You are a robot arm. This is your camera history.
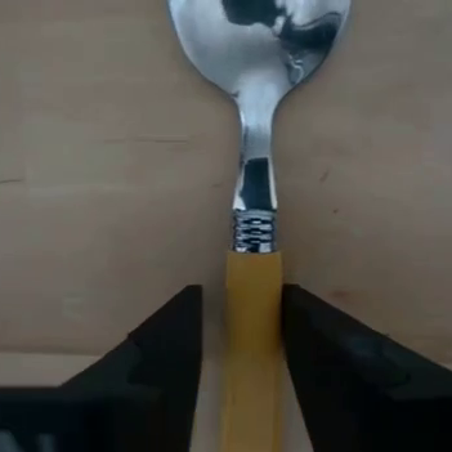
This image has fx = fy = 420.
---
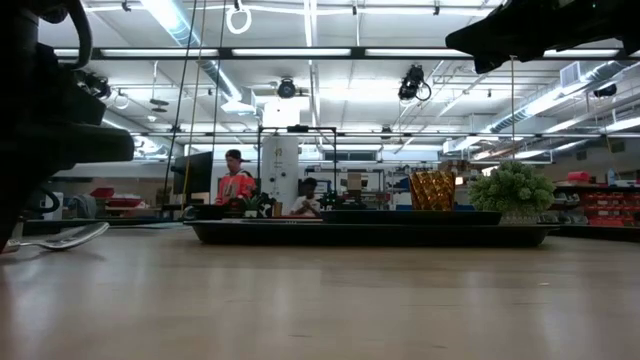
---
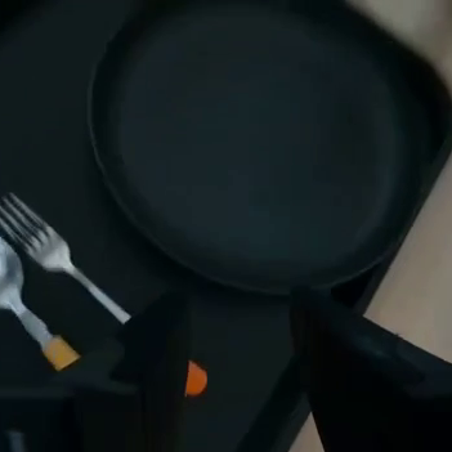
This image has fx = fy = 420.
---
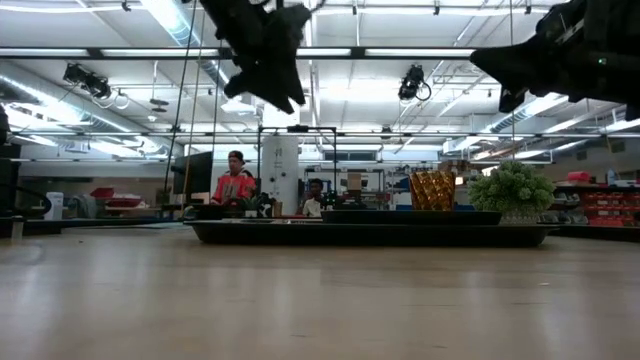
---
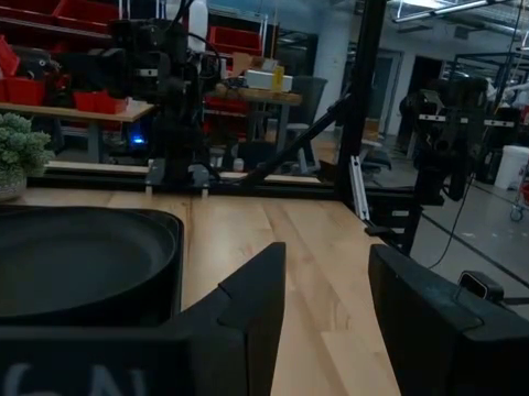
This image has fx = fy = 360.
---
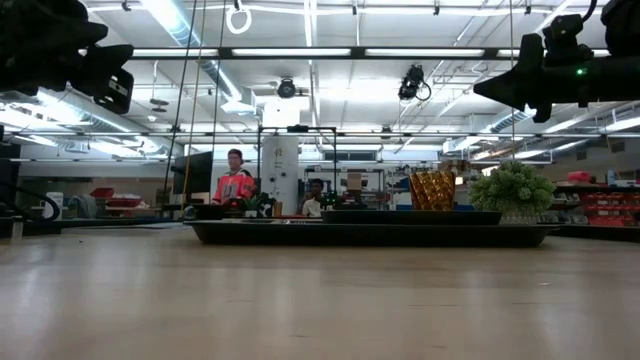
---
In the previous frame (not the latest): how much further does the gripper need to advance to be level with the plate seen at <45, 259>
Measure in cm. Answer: ~26.9cm
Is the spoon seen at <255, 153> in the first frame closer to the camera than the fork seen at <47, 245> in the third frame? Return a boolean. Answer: True
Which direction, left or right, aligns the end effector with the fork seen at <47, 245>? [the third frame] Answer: Left
